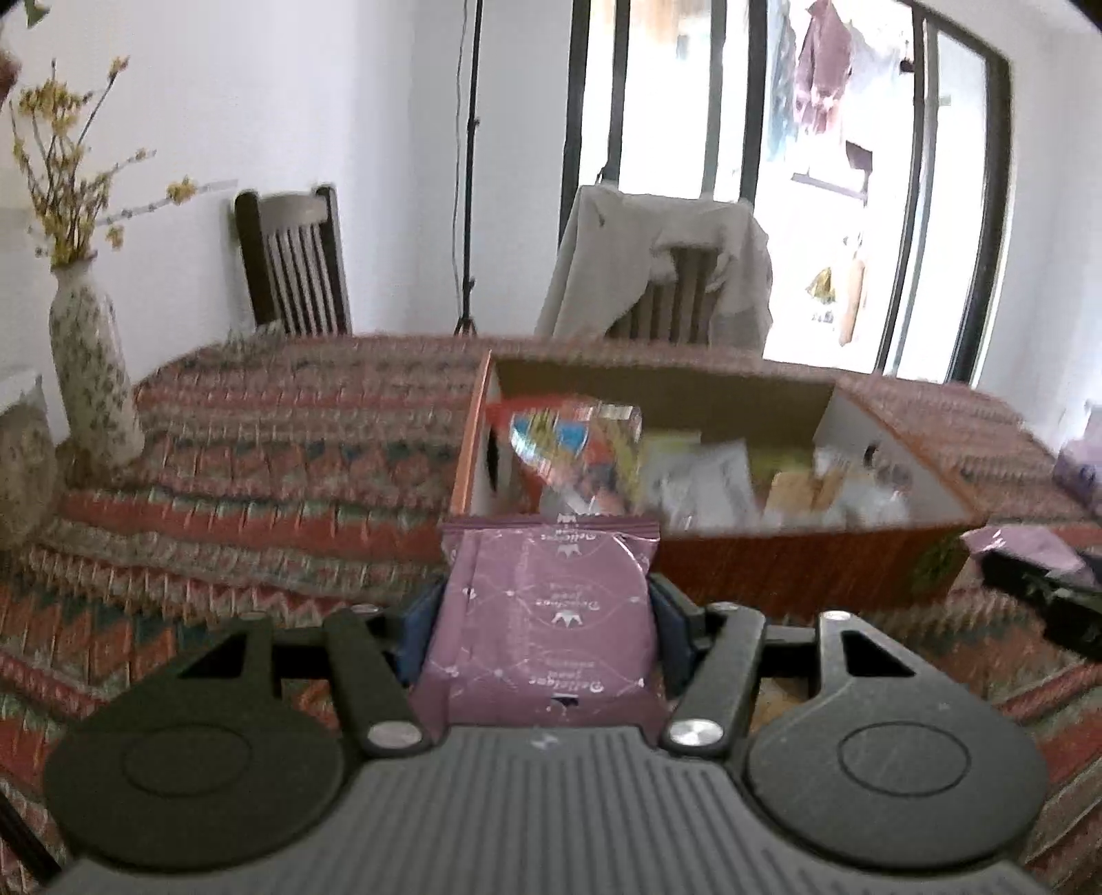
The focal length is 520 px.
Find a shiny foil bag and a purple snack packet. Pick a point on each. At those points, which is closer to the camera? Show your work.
Shiny foil bag: pixel (572, 448), depth ≈ 30.4 cm
Purple snack packet: pixel (545, 620), depth ≈ 12.2 cm
Depths: 12.2 < 30.4
Closer: purple snack packet
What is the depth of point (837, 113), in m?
2.157
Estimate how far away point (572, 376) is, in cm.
42.1
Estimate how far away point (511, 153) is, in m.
1.632
